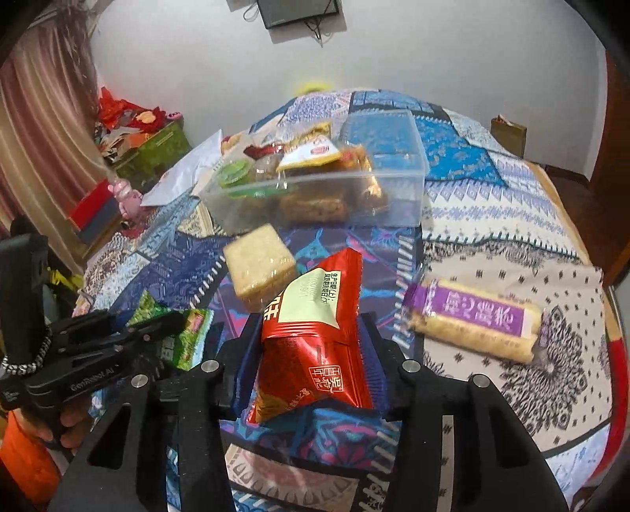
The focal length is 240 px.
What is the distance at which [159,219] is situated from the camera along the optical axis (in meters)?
0.456

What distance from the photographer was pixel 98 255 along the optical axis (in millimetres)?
722

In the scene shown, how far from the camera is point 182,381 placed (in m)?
0.068

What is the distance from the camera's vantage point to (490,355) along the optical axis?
126 millimetres

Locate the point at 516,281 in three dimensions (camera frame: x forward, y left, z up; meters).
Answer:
(0.145, -0.171, -0.016)

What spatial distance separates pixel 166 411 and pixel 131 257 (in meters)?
0.428

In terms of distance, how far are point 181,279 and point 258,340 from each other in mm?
227

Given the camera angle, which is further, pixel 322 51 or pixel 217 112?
pixel 217 112

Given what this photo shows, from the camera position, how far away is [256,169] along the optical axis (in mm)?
268

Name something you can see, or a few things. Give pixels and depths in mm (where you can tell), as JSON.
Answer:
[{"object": "purple-labelled bar", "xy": [473, 319], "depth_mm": 130}, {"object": "wrapped beige block", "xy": [260, 264], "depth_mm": 201}, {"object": "red snack packet", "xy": [315, 335], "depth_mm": 105}, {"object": "clear plastic container", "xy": [327, 197]}]

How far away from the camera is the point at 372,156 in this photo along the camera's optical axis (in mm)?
331

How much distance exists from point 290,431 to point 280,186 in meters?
0.212

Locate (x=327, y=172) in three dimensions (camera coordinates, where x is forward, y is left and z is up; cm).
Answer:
(22.7, -1.9, 8.7)

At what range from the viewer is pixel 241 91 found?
3.949 ft

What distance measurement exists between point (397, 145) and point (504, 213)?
0.649ft

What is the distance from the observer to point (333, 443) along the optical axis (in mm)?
117

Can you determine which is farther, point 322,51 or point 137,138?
point 137,138

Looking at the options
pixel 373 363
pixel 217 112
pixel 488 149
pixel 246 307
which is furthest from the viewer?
pixel 217 112
